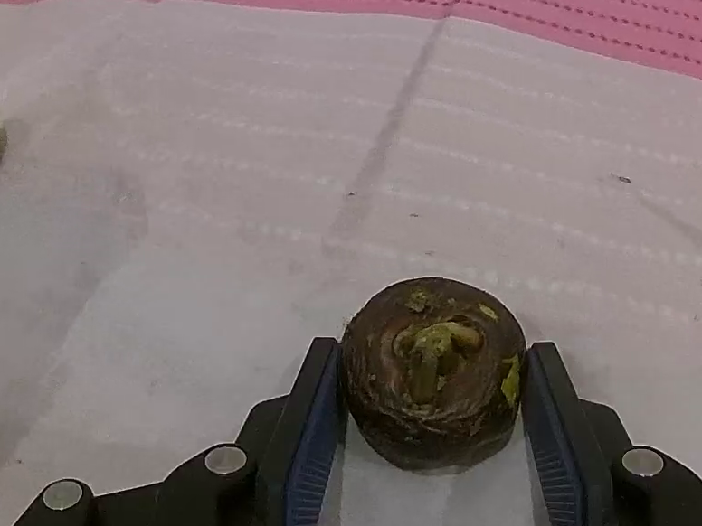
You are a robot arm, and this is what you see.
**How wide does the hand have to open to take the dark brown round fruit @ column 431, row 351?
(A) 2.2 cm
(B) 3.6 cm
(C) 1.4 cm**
(B) 3.6 cm

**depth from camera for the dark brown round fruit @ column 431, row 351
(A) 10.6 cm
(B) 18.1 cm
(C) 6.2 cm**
(A) 10.6 cm

